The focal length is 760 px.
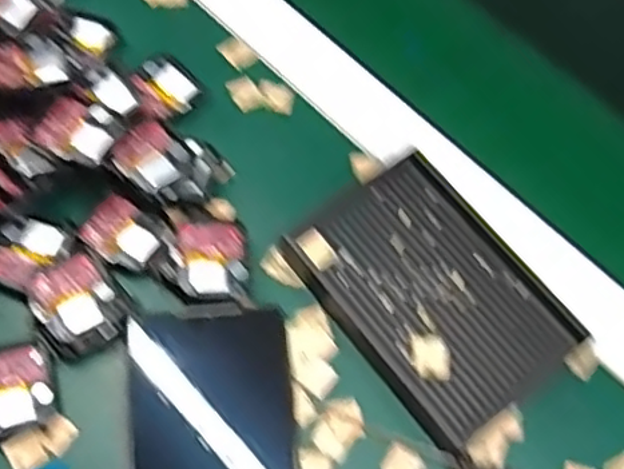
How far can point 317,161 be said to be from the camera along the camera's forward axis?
44.5 cm

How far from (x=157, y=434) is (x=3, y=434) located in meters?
0.071

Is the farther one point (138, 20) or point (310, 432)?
point (138, 20)

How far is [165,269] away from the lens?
0.382 metres

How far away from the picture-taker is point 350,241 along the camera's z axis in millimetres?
393

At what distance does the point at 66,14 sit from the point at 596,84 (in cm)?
104.1

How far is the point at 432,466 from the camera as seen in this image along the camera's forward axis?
0.360m

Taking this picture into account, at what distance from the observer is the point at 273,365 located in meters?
0.372

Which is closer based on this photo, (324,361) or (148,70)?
(324,361)

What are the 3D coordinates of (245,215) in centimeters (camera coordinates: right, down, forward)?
(-3.9, -1.1, 44.0)

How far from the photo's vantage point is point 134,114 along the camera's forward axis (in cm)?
40.3

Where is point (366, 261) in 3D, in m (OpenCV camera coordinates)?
(0.028, 0.014, 0.389)

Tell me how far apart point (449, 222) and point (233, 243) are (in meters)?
0.114

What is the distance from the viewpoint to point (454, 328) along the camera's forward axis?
0.377 meters

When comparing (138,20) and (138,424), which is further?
(138,20)

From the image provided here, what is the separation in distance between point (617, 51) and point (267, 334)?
1060 mm

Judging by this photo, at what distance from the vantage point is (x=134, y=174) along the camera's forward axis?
0.385 meters

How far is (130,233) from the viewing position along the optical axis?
1.306 feet

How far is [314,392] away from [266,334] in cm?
3.7

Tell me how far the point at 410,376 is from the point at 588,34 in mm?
1034

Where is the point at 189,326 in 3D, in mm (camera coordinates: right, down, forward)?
(-60, 45, 369)
